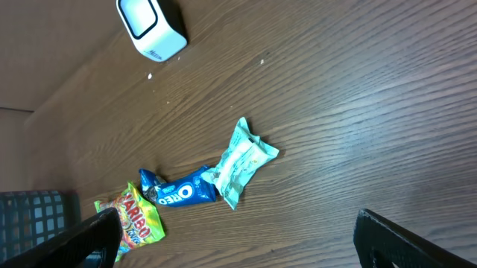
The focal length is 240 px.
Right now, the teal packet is 24.7 centimeters from the gripper tips.
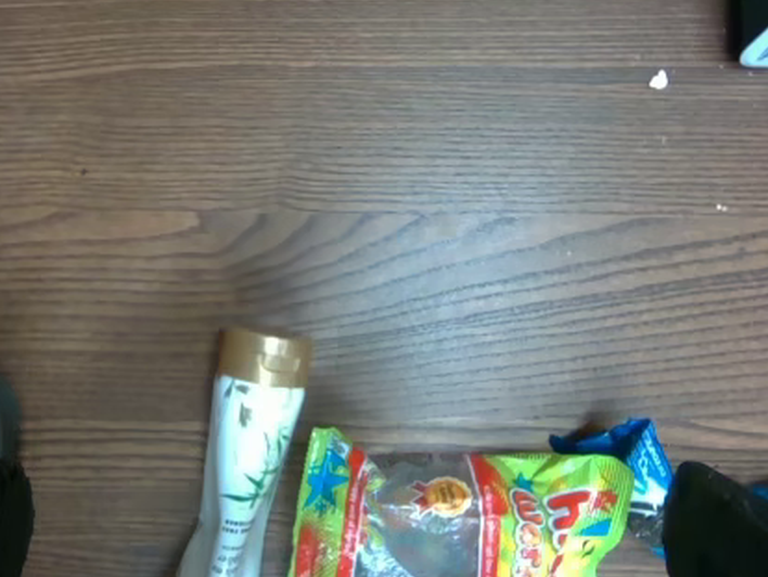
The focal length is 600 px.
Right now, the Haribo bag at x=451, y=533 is 23.7 centimeters from the gripper tips.
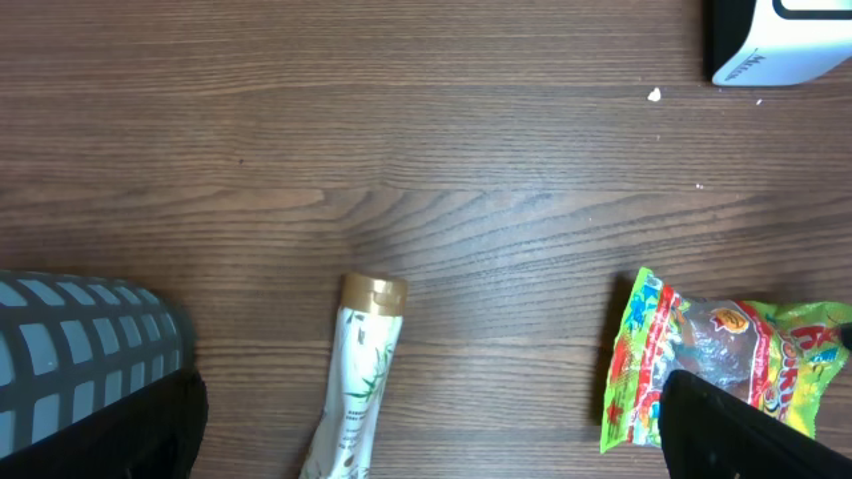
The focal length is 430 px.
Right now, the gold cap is 21.1 centimeters from the gripper tips.
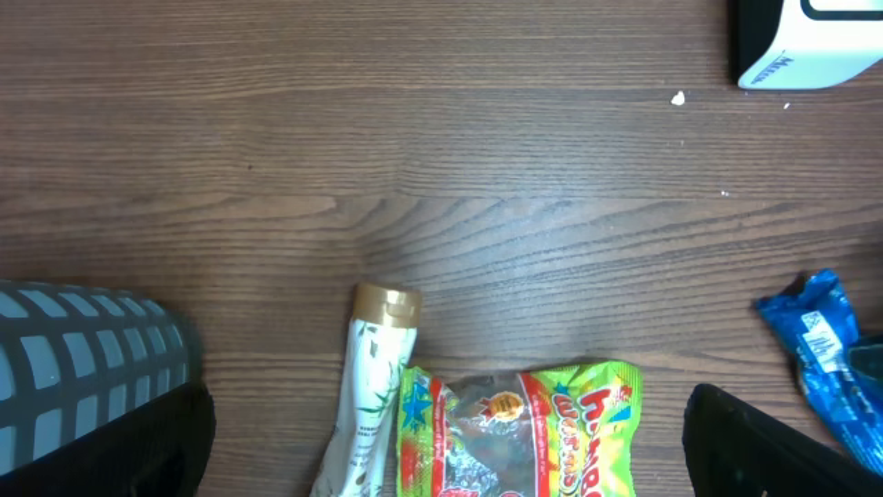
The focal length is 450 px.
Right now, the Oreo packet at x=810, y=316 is 35.9 centimeters from the gripper tips.
